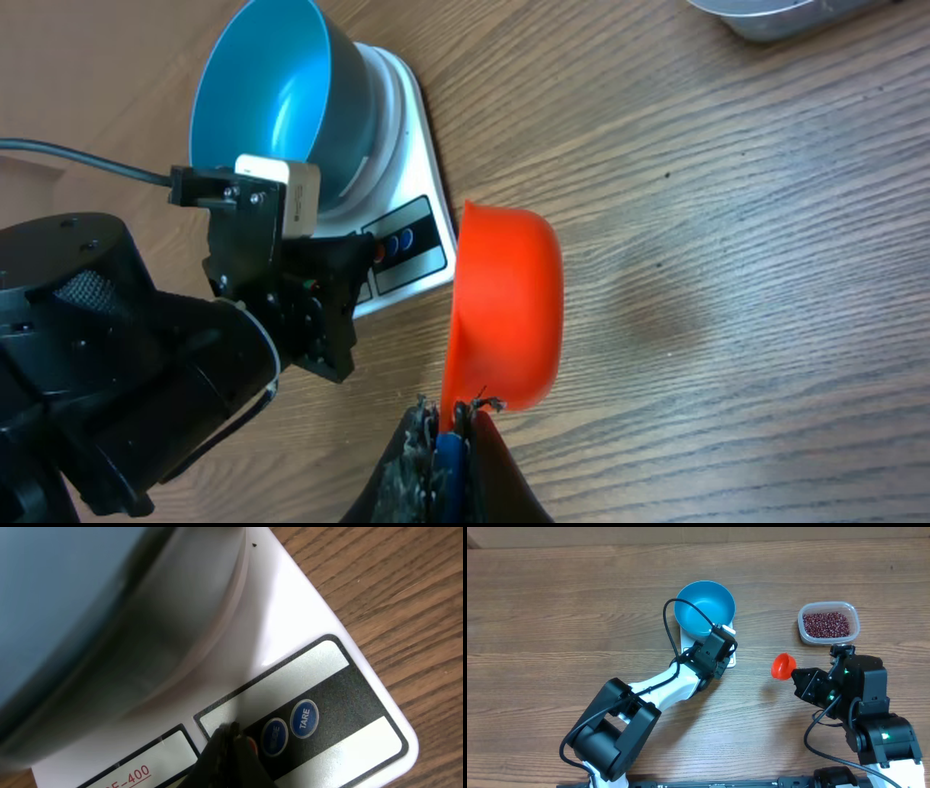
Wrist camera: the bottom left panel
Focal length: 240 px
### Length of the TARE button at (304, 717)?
Probably 1.5 cm.

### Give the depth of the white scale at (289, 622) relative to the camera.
Maybe 9.9 cm.

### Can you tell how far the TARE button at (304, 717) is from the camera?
The camera is 9.5 cm from the TARE button at (304, 717).

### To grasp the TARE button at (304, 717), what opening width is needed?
Just about 1.1 cm.

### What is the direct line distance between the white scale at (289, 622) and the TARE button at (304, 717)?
Looks like 3.9 cm.

